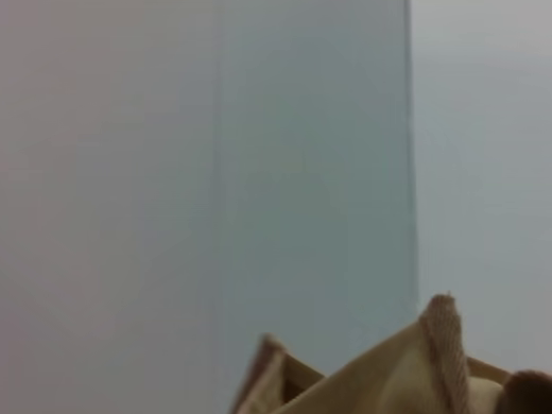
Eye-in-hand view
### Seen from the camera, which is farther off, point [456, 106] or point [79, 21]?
Point [456, 106].

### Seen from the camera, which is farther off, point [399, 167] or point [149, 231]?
Point [399, 167].

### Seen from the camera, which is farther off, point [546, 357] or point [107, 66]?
Point [546, 357].

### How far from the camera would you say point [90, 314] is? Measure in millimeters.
518 mm.

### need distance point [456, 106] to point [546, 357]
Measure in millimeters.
349 mm.

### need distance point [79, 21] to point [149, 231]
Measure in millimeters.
181 mm.

